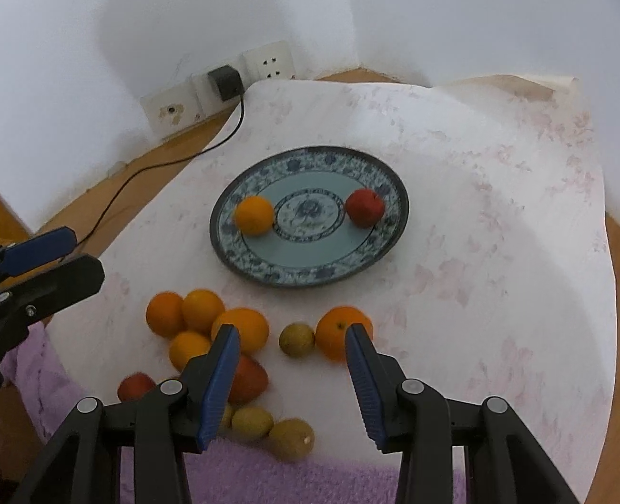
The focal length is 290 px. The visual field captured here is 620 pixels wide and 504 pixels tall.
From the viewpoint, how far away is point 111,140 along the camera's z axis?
1.276 ft

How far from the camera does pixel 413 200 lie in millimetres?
260

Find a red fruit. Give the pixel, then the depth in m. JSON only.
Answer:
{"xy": [364, 208], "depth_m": 0.226}

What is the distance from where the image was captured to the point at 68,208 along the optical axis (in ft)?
1.30

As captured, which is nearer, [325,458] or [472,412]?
[472,412]

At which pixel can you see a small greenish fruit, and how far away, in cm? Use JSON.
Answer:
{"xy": [296, 339], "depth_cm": 17.5}

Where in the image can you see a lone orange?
[341, 332]

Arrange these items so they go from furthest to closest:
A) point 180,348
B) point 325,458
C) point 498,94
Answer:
point 498,94 > point 180,348 > point 325,458

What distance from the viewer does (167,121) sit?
419 millimetres

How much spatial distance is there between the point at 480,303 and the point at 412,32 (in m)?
0.42

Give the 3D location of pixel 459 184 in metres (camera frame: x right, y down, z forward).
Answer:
(0.153, -0.069, 0.266)

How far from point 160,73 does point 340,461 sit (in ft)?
1.75

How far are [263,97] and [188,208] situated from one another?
21.9cm

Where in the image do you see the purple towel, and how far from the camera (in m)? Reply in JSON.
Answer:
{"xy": [294, 498], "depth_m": 0.124}

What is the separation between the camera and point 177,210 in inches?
12.24

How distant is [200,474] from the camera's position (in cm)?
13.6

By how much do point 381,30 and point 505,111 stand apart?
27.0 centimetres

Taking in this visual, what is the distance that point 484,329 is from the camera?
0.17m

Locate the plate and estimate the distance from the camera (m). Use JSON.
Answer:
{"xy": [308, 270], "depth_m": 0.225}

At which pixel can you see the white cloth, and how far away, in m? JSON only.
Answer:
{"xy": [508, 231], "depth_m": 0.220}

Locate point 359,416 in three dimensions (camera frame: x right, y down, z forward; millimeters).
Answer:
(31, 100, 157)

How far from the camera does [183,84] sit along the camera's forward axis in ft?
1.29

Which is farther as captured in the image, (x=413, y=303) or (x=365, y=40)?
(x=365, y=40)
